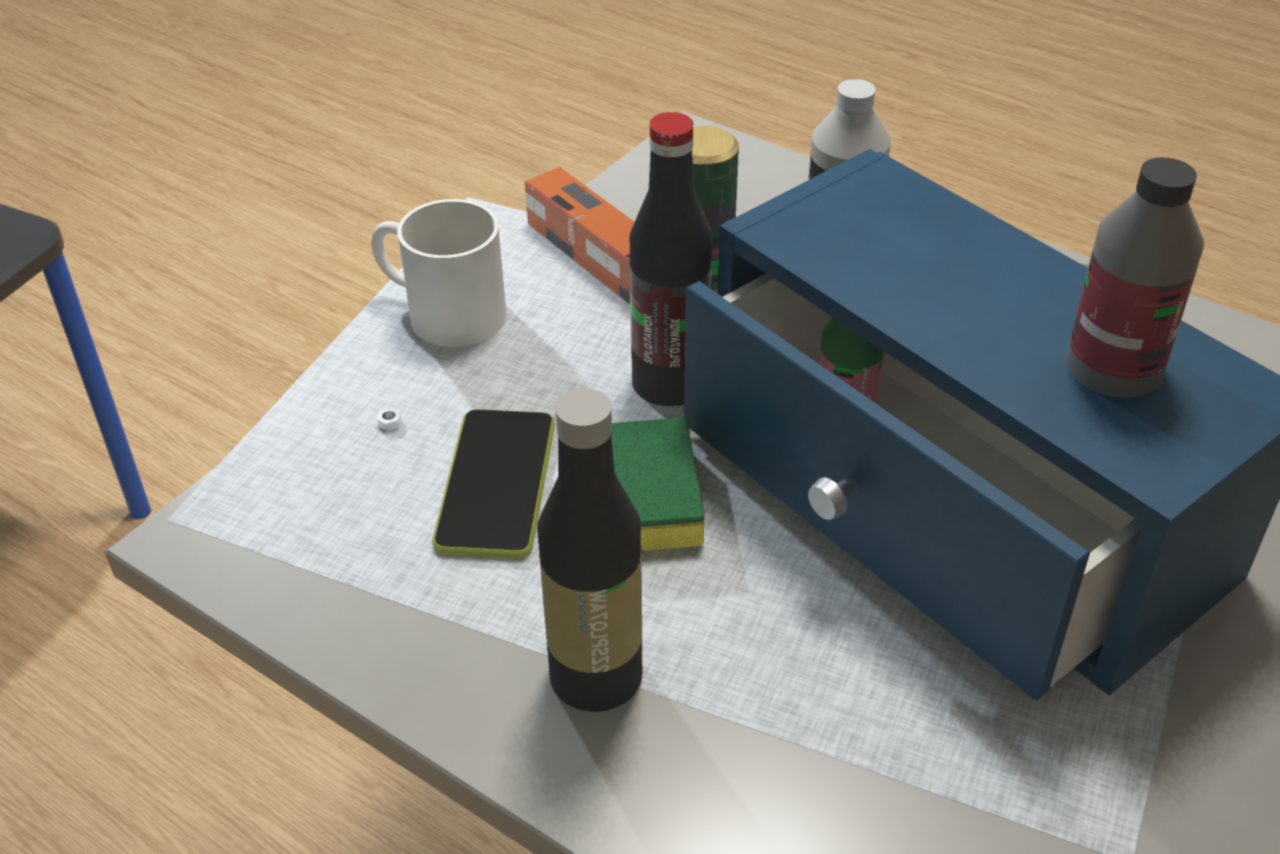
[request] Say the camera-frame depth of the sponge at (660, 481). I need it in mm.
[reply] Around 1013 millimeters
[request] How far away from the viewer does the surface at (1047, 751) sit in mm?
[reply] Around 884 millimeters
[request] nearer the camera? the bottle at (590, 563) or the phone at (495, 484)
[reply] The bottle
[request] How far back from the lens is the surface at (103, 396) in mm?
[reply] Around 1810 millimeters
